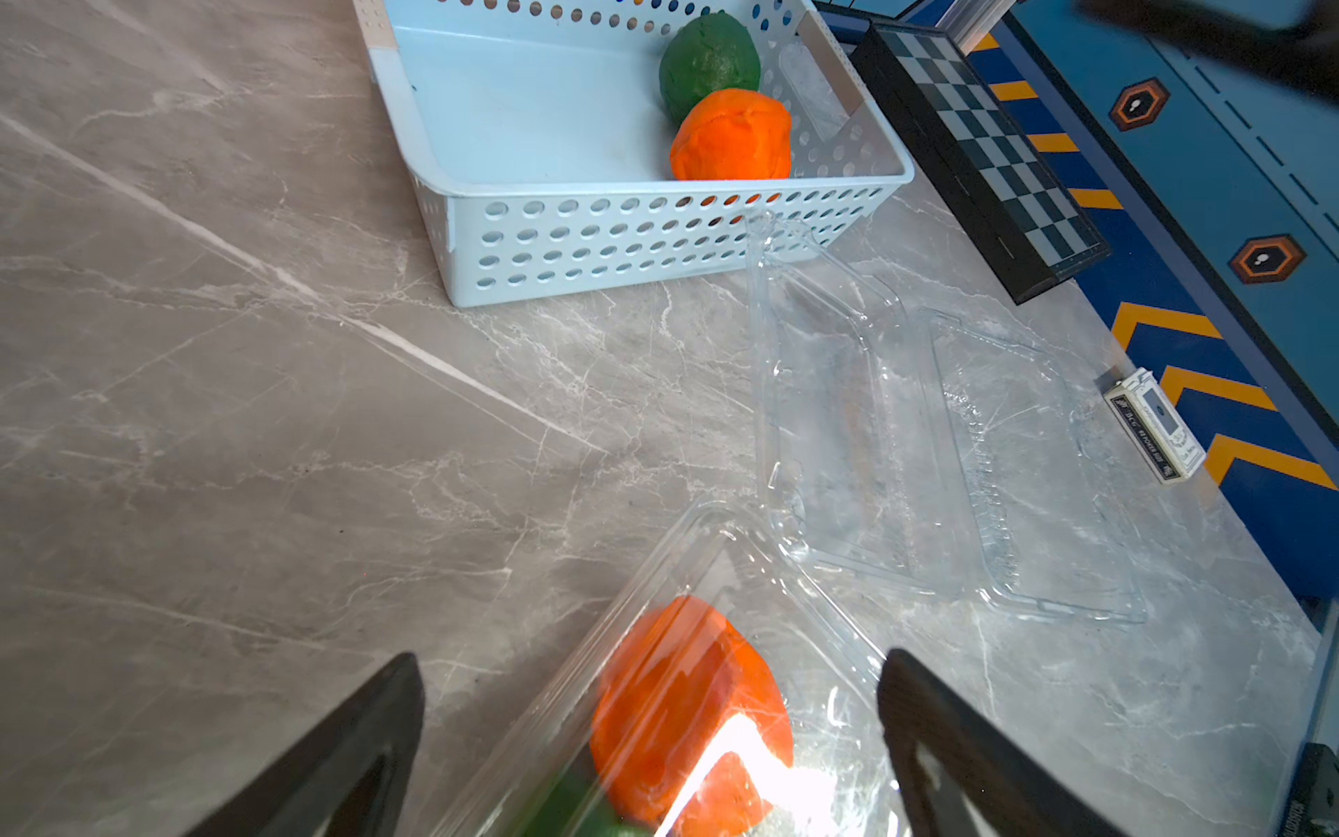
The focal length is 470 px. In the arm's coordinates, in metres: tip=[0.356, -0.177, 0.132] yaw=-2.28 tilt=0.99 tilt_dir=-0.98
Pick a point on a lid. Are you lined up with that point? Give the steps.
Lid: at (704, 722)
Spot straight below the gripper: (551, 670)
Offset right in the image ≈ 0.042 m
Offset up in the image ≈ -0.014 m
Image right, in the arm's axes = (cos(yaw), sin(yaw)) = (cos(-2.28), sin(-2.28)) = (-0.651, -0.759)
Image up, in the arm's axes = (-sin(yaw), cos(yaw)) = (0.759, -0.651)
Move = offset right × image right + offset up × image up = 0.042 × (-0.651, -0.759) + (-0.014) × (0.759, -0.651) = (-0.038, -0.023) m
Goal = tip + move = (0.356, -0.177) + (-0.038, -0.023) = (0.318, -0.200) m
Length of the move = √((-0.038)² + (-0.023)²) = 0.044 m
Lined up (within 0.02 m)? 0.044 ≥ 0.02, so no
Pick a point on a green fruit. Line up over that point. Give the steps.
Green fruit: at (708, 62)
Spot straight below the gripper: (551, 670)
Offset right in the image ≈ 0.060 m
Offset up in the image ≈ 0.339 m
Image right, in the arm's axes = (cos(yaw), sin(yaw)) = (cos(-2.28), sin(-2.28)) = (-0.651, -0.759)
Image up, in the arm's axes = (-sin(yaw), cos(yaw)) = (0.759, -0.651)
Move = offset right × image right + offset up × image up = 0.060 × (-0.651, -0.759) + 0.339 × (0.759, -0.651) = (0.218, -0.266) m
Goal = tip + move = (0.356, -0.177) + (0.218, -0.266) = (0.574, -0.443) m
Length of the move = √(0.218² + (-0.266)²) = 0.344 m
Lined up already (within 0.02 m)? 0.344 ≥ 0.02, so no
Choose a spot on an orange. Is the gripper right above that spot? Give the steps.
Orange: at (732, 141)
Spot straight below the gripper: (551, 670)
Offset right in the image ≈ 0.068 m
Offset up in the image ≈ 0.259 m
Image right, in the arm's axes = (cos(yaw), sin(yaw)) = (cos(-2.28), sin(-2.28)) = (-0.651, -0.759)
Image up, in the arm's axes = (-sin(yaw), cos(yaw)) = (0.759, -0.651)
Move = offset right × image right + offset up × image up = 0.068 × (-0.651, -0.759) + 0.259 × (0.759, -0.651) = (0.152, -0.220) m
Goal = tip + move = (0.356, -0.177) + (0.152, -0.220) = (0.508, -0.397) m
Length of the move = √(0.152² + (-0.220)²) = 0.267 m
Lined up (within 0.02 m)? 0.267 ≥ 0.02, so no
